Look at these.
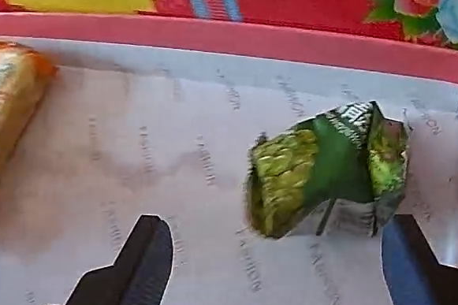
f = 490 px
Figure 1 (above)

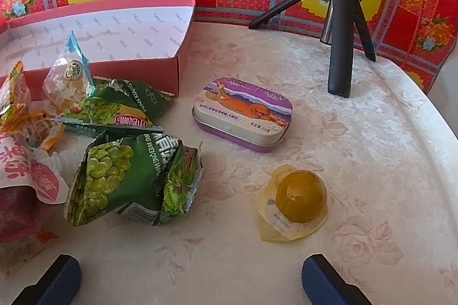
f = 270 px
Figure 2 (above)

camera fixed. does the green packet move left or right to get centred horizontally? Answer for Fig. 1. Left.
